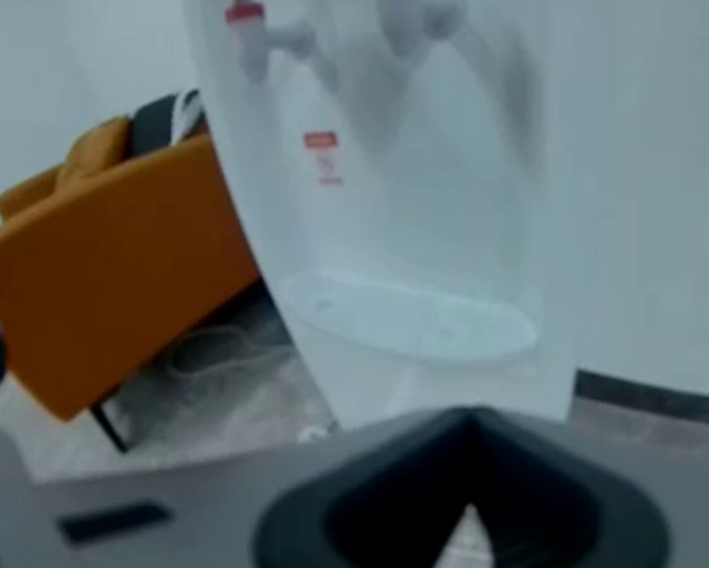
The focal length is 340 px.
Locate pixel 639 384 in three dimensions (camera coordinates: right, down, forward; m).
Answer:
(0.494, 0.202, 0.472)

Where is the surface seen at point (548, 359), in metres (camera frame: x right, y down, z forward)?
(0.132, 0.057, 0.213)

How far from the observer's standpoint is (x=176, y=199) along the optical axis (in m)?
0.780

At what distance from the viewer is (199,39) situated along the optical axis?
0.751ft

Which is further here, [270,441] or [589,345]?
[270,441]

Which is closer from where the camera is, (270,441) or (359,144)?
(359,144)

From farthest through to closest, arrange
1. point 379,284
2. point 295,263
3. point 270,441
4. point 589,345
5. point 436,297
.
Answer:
point 270,441 → point 589,345 → point 295,263 → point 379,284 → point 436,297

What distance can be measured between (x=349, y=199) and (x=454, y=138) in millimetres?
104

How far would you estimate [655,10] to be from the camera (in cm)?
19.3

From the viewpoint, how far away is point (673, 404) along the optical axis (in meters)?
0.447

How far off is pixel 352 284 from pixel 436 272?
0.086 m

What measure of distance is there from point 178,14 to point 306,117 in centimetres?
85.7

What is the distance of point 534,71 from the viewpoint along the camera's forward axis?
13.5 cm

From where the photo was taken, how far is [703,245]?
0.284 metres

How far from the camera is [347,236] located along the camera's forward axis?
29.3cm

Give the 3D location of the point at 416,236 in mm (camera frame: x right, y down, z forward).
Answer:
(44, -35, 250)

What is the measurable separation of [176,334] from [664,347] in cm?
102.8

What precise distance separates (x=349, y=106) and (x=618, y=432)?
27.47 inches

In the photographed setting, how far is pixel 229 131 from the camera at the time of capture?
26.8 cm

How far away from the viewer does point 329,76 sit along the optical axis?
216 millimetres

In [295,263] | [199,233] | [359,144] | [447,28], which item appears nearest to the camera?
[447,28]

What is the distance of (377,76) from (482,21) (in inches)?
3.00

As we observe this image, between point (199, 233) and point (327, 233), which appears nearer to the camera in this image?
point (327, 233)
